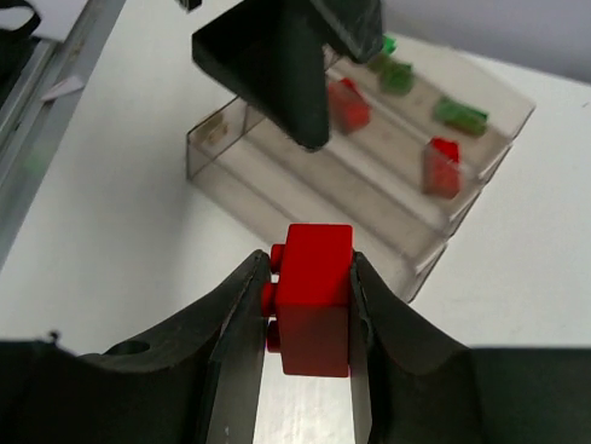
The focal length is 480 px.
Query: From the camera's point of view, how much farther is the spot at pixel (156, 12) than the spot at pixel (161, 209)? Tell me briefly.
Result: 12.5 centimetres more distance.
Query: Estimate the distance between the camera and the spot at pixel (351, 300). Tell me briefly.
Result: I'd estimate 11.7 centimetres.
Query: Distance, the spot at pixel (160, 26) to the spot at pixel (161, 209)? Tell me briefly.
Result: Best guess: 24.4 centimetres.
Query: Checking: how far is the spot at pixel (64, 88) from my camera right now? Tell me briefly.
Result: It's 48.7 centimetres away.
